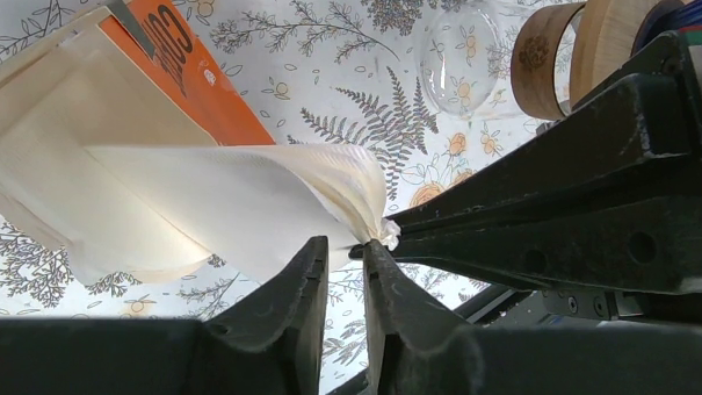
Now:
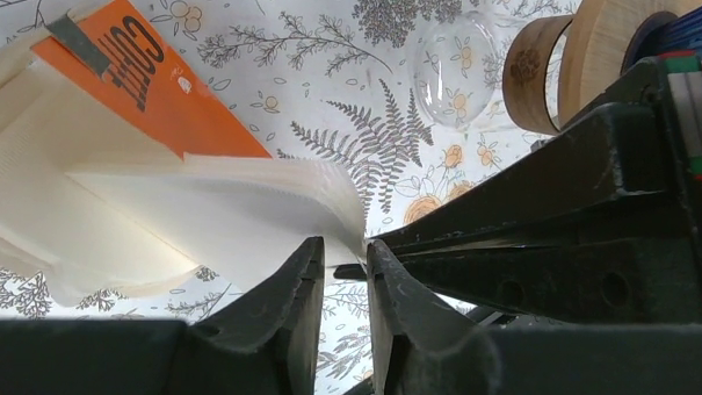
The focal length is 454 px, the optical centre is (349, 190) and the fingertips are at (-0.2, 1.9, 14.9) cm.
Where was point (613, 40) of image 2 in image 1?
[624, 25]
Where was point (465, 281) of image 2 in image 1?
[486, 253]
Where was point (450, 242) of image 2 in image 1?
[470, 216]
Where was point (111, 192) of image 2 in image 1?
[129, 173]
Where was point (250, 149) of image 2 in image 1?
[263, 134]
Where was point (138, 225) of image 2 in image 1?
[153, 210]
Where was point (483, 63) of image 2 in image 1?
[487, 52]
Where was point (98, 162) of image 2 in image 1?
[122, 141]
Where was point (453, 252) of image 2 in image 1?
[473, 226]
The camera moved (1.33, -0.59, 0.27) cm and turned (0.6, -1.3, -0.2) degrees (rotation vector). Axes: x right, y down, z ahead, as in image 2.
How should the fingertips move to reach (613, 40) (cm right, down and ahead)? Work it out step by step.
Same point in image 1: (624, 25)
Lens distortion: small
Without the rotation = (624, 25) rotated by (-0.6, 1.3, 0.2) degrees = (638, 29)
Disparity in x = 638 - 613 = 25 px
Pixels from centre = 638 - 349 = 289 px
Depth = (focal length * move right - pixels from centre * move ahead) / disparity = (454 * 1.33 - 289 * 0.27) / 25 = (603.82 - 78.03) / 25 = 525.79 / 25 = 21.0 cm
Right of the camera = (x - centre x) * depth / focal length = (613 - 349) * 21.0 / 454 = 12.2 cm
Down from the camera = (y - centre y) * depth / focal length = (40 - 190) * 21.0 / 454 = -6.9 cm
Offset = (right, down, depth) - fingertips = (12.2, -6.9, 21.0) - (-0.2, 1.9, 14.9) = (12.4, -8.8, 6.1) cm
Would closing now pinch that exact spot? no
